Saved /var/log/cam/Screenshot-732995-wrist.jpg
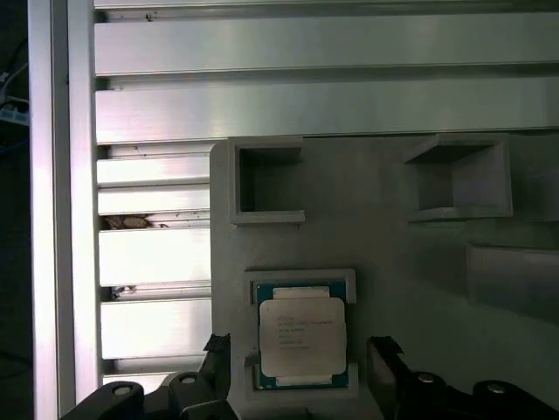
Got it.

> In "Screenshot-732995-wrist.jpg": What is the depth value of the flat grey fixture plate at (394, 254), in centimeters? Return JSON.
{"value_cm": 19.1}
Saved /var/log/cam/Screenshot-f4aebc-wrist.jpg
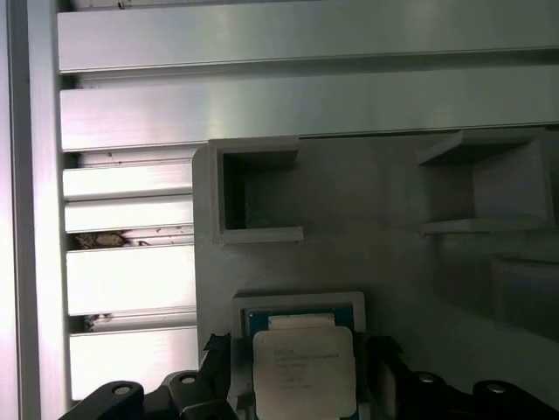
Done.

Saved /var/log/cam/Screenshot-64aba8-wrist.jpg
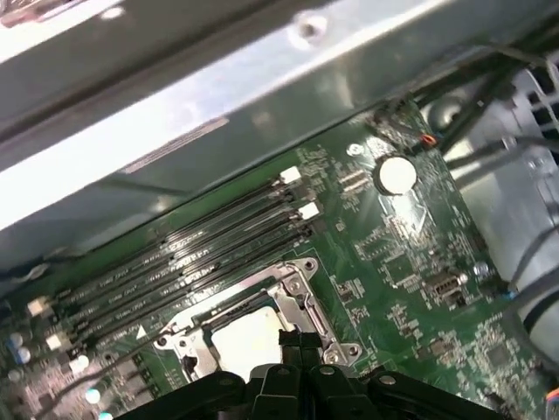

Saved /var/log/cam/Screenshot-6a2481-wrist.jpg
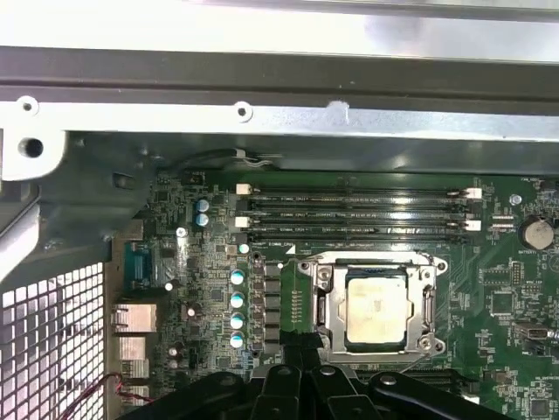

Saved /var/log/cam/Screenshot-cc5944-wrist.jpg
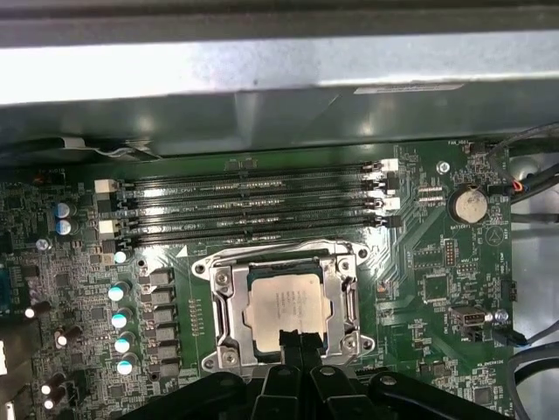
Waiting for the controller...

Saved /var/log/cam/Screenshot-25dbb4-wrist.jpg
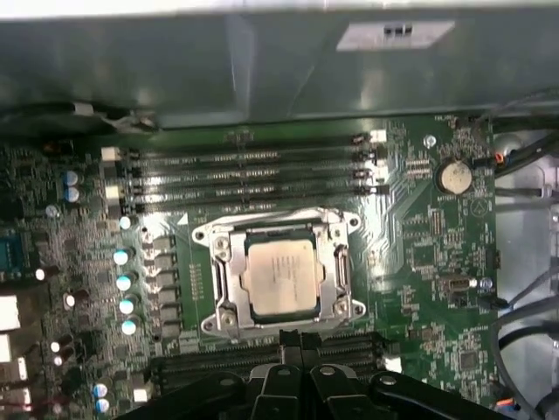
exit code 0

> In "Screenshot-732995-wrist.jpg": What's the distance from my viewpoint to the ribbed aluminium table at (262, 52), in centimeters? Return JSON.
{"value_cm": 19.9}
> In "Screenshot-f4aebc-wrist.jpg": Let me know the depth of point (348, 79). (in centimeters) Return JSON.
{"value_cm": 17.4}
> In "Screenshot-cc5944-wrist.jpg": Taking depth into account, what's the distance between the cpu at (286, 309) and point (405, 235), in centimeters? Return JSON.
{"value_cm": 8.4}
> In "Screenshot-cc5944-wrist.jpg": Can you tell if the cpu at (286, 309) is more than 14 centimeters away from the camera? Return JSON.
{"value": true}
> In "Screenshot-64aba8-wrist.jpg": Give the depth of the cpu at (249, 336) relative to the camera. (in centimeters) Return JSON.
{"value_cm": 19.0}
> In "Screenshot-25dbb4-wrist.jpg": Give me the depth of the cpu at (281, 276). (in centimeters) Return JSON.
{"value_cm": 20.8}
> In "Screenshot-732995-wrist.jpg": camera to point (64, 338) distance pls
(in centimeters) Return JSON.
{"value_cm": 19.0}
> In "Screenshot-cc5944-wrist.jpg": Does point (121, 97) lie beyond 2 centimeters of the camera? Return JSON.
{"value": true}
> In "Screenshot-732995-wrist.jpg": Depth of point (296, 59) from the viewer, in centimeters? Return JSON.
{"value_cm": 19.9}
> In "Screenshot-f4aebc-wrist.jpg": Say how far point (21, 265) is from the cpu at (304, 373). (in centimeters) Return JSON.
{"value_cm": 14.5}
